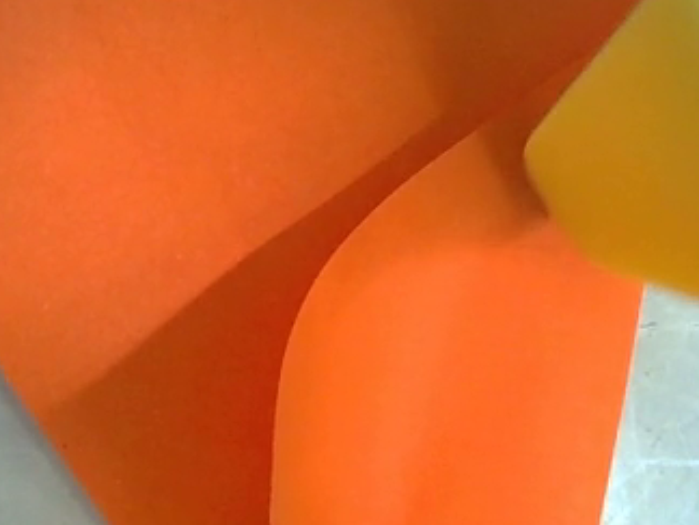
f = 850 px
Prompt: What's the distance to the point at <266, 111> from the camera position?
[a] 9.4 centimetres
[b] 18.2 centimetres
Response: a

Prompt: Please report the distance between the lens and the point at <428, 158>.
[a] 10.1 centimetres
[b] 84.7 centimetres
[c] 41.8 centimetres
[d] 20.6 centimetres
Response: a

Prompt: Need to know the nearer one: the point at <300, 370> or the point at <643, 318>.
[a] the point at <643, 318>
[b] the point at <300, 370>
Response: b

